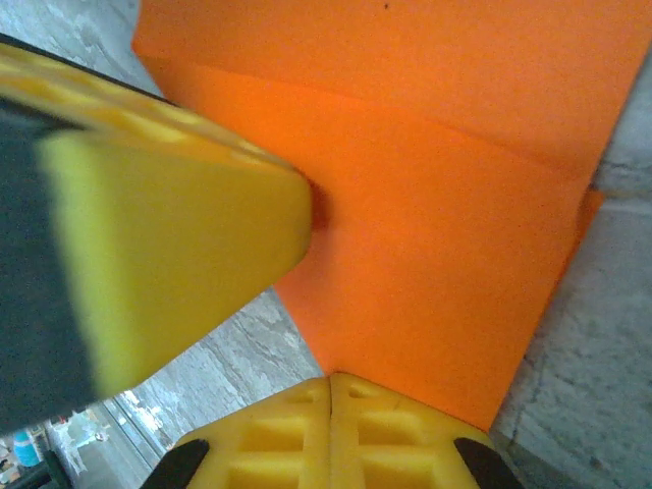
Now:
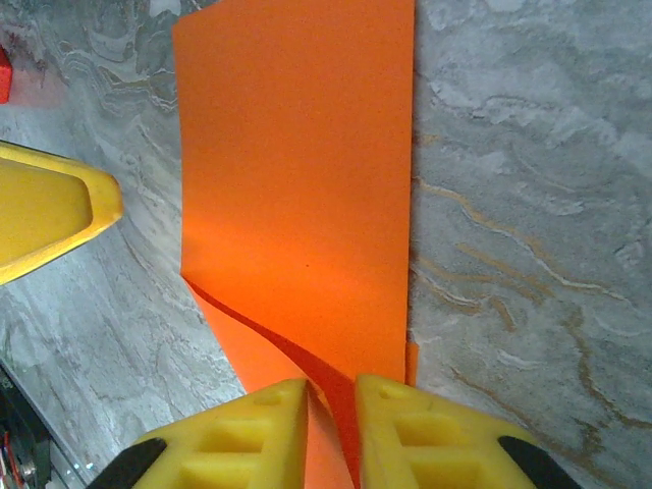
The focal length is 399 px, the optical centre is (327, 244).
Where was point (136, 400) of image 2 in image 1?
hidden
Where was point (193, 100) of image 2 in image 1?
out of view
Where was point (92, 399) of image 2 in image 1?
hidden
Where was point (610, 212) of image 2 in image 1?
out of view
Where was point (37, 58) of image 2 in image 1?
out of view
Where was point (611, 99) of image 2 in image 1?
out of view
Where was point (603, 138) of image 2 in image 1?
out of view
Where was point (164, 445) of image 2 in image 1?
on the gripper
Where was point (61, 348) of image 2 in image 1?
hidden
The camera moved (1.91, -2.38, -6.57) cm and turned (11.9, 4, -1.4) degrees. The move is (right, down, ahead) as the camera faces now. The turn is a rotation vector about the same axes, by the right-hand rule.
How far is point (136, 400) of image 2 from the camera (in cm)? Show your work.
In image 1: hidden, so can't triangulate
Depth by eye: about 21.4 cm
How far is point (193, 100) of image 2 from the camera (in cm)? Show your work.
In image 1: out of view, so can't triangulate
Depth by eye: about 14.8 cm
